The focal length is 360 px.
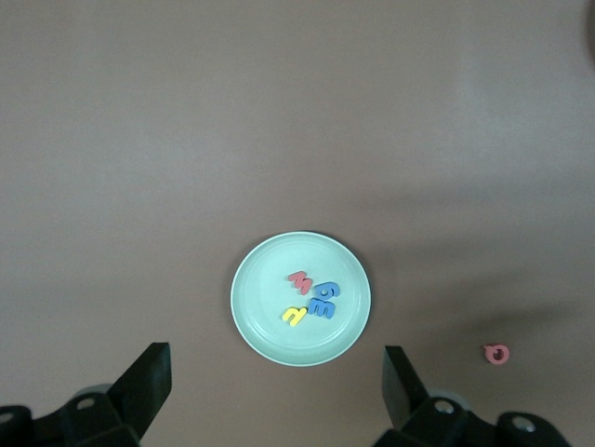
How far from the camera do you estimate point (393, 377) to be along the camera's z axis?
13.3cm

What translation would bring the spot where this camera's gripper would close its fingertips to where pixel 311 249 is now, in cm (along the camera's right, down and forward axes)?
(2.7, -3.1, 35.9)

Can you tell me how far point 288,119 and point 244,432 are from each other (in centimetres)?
48.7

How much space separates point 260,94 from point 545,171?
424mm

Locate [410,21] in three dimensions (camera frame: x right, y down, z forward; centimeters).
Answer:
(15.1, -28.2, 49.1)

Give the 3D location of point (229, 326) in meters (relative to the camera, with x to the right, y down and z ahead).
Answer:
(-0.108, 0.150, 0.546)

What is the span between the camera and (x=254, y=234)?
1.730 feet

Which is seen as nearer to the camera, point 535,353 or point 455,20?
point 455,20

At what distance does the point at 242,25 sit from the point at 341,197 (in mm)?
273

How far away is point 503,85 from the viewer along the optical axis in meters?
0.503

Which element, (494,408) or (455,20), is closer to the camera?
(455,20)

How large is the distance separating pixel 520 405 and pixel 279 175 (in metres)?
0.524

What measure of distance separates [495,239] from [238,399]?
18.19 inches

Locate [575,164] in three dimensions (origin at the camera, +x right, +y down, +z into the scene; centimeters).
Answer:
(39.8, -9.2, 51.8)

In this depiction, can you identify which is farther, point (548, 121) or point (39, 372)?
point (39, 372)

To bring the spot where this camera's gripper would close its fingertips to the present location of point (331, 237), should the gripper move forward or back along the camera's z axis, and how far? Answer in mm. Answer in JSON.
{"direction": "forward", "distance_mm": 364}

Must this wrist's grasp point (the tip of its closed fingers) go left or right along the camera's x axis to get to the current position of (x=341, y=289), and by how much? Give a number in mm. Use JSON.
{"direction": "right", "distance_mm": 71}

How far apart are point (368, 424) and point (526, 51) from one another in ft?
1.964

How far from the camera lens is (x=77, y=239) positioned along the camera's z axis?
1.726ft

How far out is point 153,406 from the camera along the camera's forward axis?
0.133m

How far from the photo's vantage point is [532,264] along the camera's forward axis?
0.537 metres

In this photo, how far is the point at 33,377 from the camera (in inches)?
21.80

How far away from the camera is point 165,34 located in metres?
0.490

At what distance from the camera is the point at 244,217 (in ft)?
1.719

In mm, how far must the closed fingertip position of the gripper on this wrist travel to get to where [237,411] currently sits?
469
